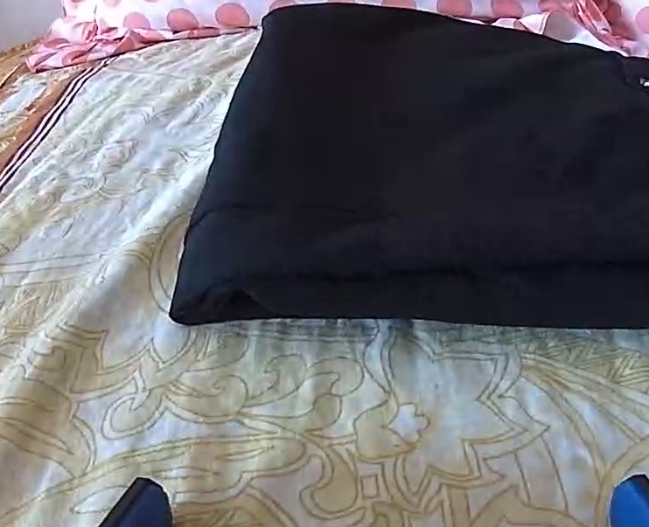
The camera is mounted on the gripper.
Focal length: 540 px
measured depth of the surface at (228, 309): 15 cm.
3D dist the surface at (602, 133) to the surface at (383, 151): 10 cm.
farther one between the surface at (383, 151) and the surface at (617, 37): The surface at (617, 37).
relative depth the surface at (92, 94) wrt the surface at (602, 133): 12 cm.
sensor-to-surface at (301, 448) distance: 12 cm.
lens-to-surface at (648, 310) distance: 14 cm.
